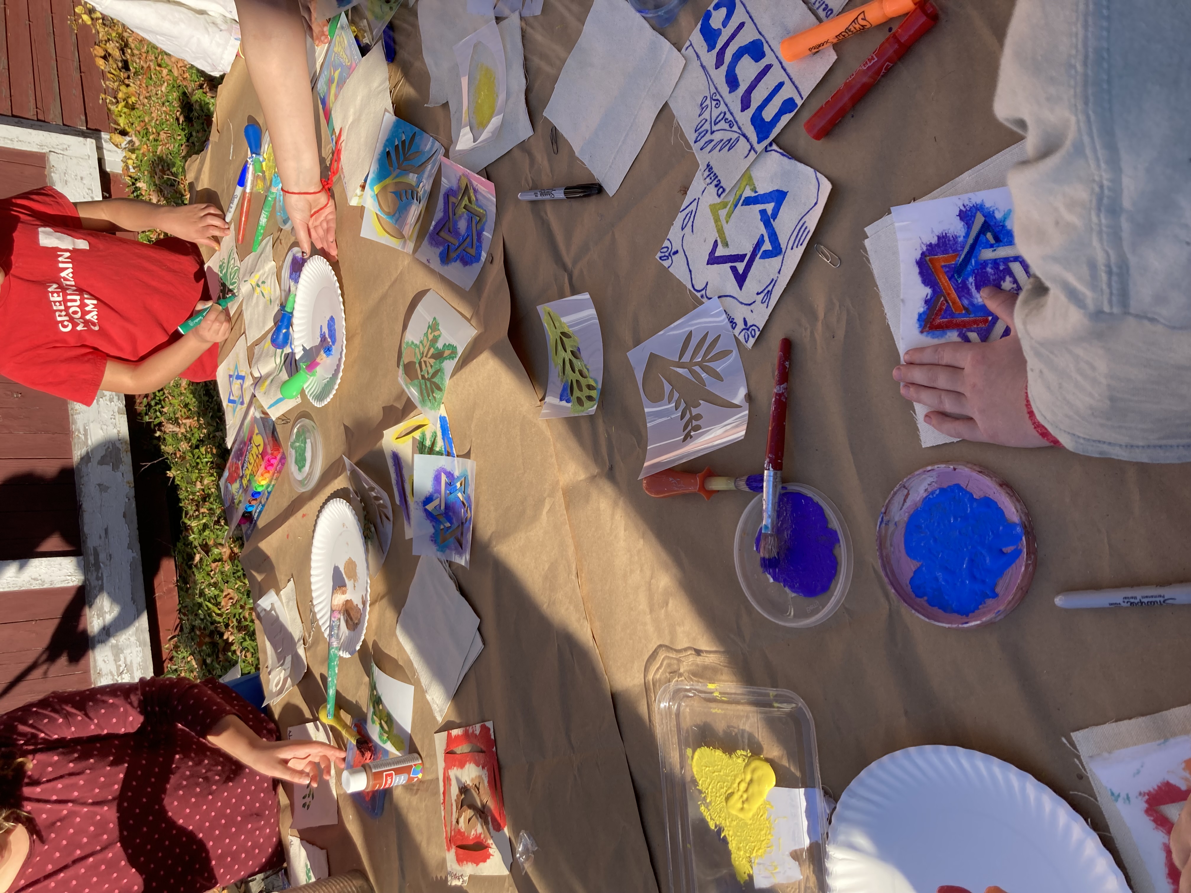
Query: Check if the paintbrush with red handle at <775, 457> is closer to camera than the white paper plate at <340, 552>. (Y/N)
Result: Y.
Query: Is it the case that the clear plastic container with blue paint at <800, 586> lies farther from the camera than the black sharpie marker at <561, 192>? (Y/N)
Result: N.
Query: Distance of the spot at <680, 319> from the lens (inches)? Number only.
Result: 34.2
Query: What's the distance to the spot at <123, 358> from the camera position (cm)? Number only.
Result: 167.8
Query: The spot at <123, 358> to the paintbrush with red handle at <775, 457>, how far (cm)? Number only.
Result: 141.0
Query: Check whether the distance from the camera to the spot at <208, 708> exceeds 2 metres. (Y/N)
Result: N.
